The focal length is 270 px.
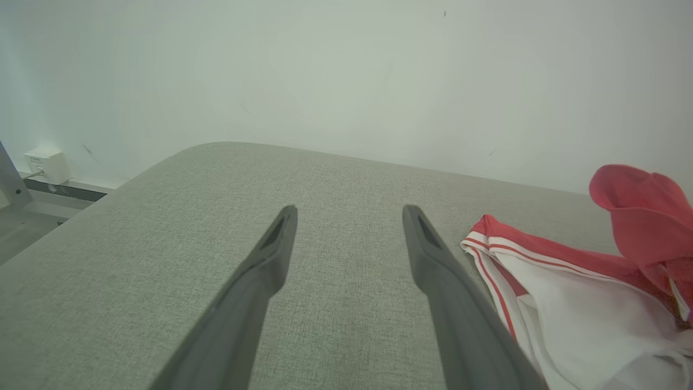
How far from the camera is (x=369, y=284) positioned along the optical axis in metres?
0.220

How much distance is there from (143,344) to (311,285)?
0.119 m

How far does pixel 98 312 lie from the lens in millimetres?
180

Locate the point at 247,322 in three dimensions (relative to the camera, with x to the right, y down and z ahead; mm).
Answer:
(-26, 30, 67)

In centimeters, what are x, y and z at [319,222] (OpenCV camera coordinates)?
(-3.0, 1.8, 27.9)

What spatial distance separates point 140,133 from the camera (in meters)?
0.657

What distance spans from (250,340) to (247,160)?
375 mm

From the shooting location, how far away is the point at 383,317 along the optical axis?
0.650 ft

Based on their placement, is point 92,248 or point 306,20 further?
point 306,20

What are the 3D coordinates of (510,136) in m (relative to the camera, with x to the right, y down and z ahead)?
(0.361, -0.155, 0.576)

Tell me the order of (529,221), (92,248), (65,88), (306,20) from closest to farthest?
(92,248) → (529,221) → (306,20) → (65,88)

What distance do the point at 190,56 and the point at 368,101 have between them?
0.400 m

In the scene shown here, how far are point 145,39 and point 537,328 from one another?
81.6cm

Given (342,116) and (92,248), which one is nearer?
(92,248)

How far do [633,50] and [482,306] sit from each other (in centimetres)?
73.4

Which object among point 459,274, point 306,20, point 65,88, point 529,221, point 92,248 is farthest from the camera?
point 65,88

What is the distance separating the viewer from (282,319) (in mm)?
191

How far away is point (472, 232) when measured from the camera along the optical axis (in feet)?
0.872

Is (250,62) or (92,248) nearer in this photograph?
(92,248)

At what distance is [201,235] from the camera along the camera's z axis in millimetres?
253

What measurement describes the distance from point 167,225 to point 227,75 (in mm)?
443

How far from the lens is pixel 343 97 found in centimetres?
57.0

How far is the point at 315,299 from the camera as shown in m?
0.206
